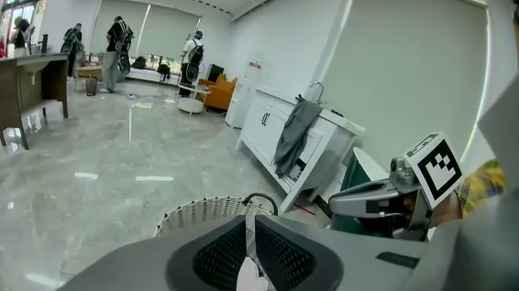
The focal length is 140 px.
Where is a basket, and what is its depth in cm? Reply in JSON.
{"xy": [217, 209], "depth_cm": 45.7}
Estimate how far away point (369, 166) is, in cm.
76.3
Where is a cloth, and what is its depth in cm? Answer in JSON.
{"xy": [304, 113], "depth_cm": 86.7}
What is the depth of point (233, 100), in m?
2.362
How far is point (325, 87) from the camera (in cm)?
140.2
